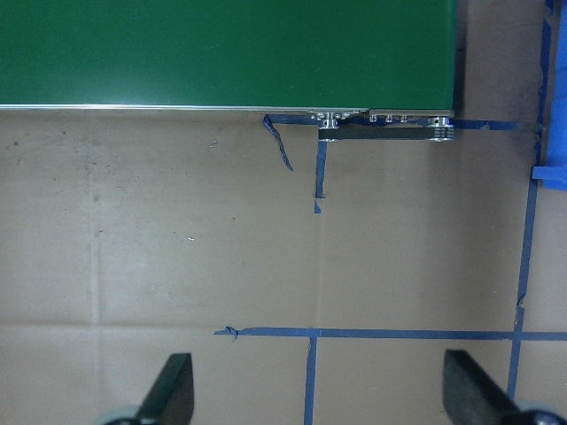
Of point (459, 262) and point (169, 85), is the latter farther from the camera? Reply YES or NO.
=> NO.
Taking point (347, 26) as the reference, how far behind it is point (493, 166) in depth?
=> 3.4 in.
Estimate the distance from the camera to point (112, 49).
=> 14.6 in.
Estimate depth: point (147, 97).
=> 14.7 in.
does point (421, 48) sit further than 40 in away from the lens
Reply YES or NO.
=> NO.
